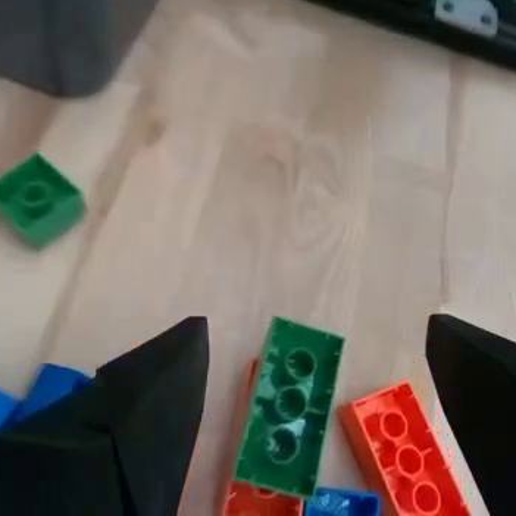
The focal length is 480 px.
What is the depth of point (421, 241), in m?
0.282
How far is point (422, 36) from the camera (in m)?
0.354
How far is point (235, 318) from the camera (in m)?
0.237
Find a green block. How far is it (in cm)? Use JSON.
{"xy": [293, 393], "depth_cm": 19.0}
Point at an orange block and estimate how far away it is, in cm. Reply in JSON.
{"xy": [397, 450], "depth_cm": 20.7}
